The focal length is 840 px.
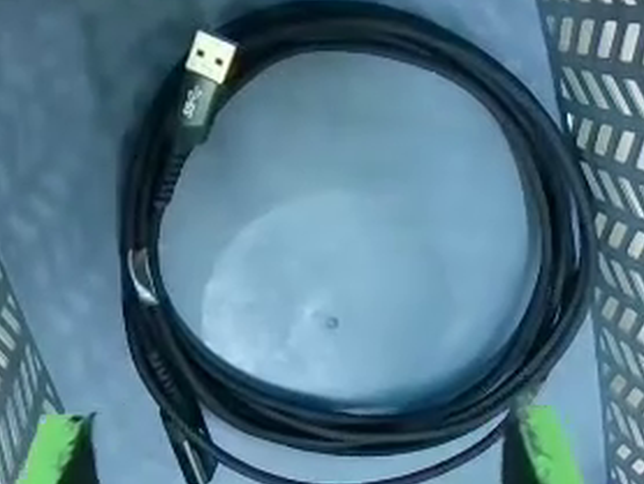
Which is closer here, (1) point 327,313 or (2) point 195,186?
(2) point 195,186

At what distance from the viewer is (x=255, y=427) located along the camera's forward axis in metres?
0.295

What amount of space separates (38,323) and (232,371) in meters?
0.071

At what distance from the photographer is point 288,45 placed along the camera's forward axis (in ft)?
0.843

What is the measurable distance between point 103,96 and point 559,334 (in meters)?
0.182

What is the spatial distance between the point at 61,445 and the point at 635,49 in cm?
19.2

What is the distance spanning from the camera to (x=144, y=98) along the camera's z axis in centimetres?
26.0

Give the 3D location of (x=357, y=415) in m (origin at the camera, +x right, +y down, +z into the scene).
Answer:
(0.014, 0.066, 0.312)

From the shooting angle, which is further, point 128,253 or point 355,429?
point 355,429

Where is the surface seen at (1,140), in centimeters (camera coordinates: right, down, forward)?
(-10.2, -3.2, 25.3)

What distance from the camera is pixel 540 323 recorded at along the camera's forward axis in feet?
1.009

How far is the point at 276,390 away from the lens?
0.993ft

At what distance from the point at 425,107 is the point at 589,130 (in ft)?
0.188

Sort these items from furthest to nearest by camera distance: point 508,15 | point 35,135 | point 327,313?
1. point 327,313
2. point 508,15
3. point 35,135

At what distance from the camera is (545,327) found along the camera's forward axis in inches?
12.04

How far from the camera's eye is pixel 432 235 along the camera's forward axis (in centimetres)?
29.6

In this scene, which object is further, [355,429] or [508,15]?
[355,429]

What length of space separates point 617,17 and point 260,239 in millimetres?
137

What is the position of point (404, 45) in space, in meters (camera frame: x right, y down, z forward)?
(0.027, -0.063, 0.263)

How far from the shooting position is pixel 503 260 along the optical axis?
30.6cm

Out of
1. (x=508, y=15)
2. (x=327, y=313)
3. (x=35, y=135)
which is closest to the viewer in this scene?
(x=35, y=135)

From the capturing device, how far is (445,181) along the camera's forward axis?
29.1 centimetres

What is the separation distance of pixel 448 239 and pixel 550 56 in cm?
7.5
